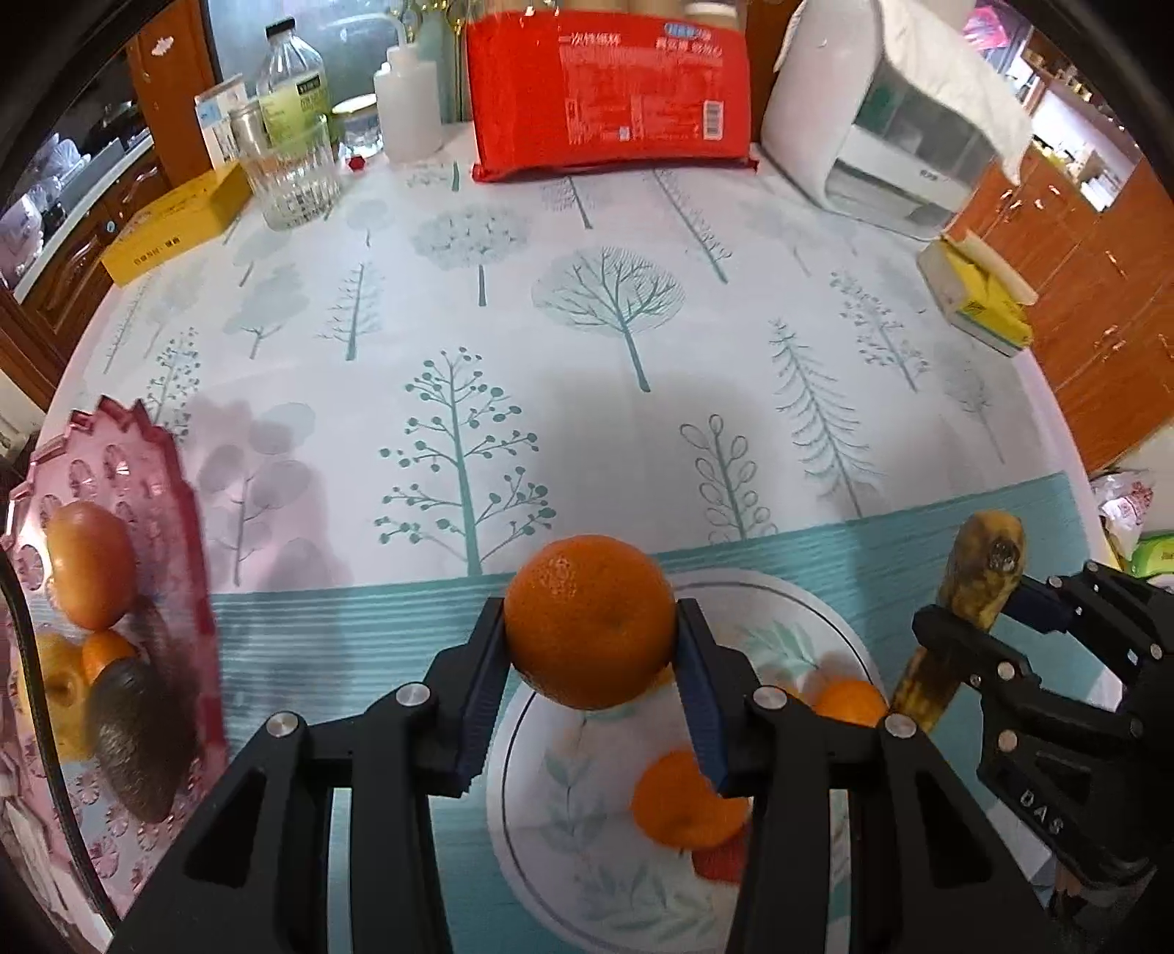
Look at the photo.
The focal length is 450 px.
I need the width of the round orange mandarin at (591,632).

approx. 0.040m

